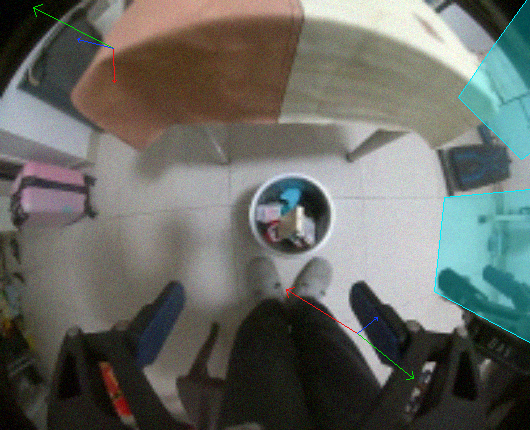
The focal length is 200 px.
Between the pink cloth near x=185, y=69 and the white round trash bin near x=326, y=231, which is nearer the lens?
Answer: The pink cloth
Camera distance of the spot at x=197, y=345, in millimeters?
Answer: 843 mm
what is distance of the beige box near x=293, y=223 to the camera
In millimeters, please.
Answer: 575 mm
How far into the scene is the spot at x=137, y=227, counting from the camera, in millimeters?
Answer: 828 mm
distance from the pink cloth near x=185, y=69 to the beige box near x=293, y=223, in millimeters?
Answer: 467 mm
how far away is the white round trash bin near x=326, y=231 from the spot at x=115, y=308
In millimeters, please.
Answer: 1145 mm
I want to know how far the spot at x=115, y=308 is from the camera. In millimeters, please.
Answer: 822 mm
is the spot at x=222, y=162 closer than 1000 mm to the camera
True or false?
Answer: True
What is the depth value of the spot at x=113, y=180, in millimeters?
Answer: 823 mm
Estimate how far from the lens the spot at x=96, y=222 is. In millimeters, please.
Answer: 818 mm
